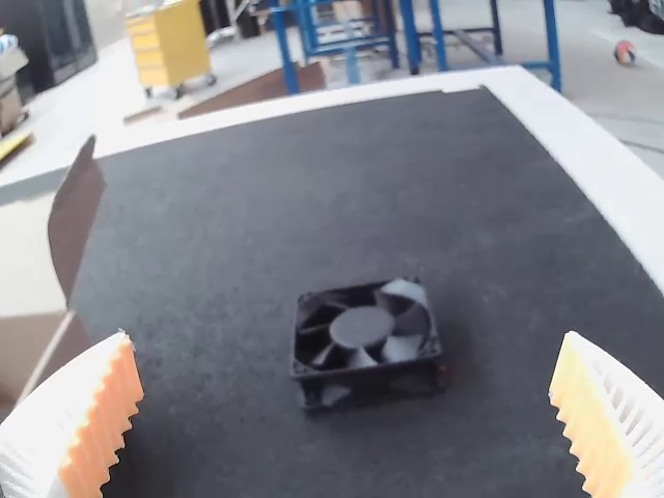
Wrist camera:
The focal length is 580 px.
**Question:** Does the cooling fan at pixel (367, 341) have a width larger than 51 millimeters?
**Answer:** Yes

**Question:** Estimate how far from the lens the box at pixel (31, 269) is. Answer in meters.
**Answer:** Its depth is about 0.370 meters.

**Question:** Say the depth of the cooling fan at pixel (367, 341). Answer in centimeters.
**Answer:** It's about 36.0 centimeters away.

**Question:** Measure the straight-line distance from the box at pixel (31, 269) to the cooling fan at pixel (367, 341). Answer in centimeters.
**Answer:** 25.3 centimeters or so.

